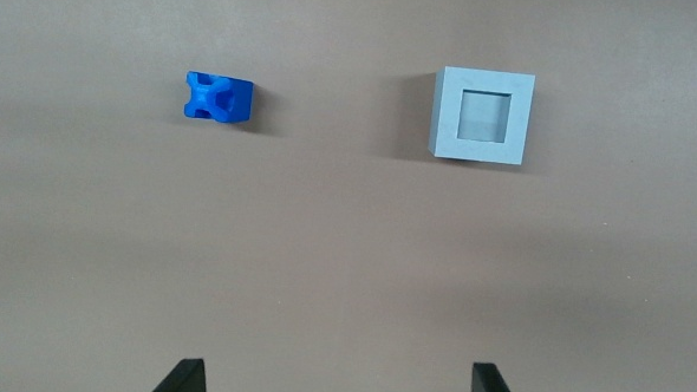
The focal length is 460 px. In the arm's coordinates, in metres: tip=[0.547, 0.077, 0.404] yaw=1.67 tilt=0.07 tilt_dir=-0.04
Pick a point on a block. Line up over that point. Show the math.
Block: at (481, 106)
Going straight down, the gripper lands at: (371, 183)
Error right in the image ≈ 0.116 m
Error up in the image ≈ 0.087 m
Image right, in the arm's axes = (cos(yaw), sin(yaw)) = (cos(1.67), sin(1.67)) = (-0.099, 0.995)
Image up, in the arm's axes = (-sin(yaw), cos(yaw)) = (-0.995, -0.099)
Move = error right × image right + error up × image up = 0.116 × (-0.099, 0.995) + 0.087 × (-0.995, -0.099) = (-0.098, 0.107) m
New position = tip + move = (0.547, 0.077) + (-0.098, 0.107) = (0.449, 0.184) m
Distance to move = √((-0.098)² + 0.107²) = 0.145 m
Lined up before the move (within 0.02 m)? 0.145 ≥ 0.02, so no
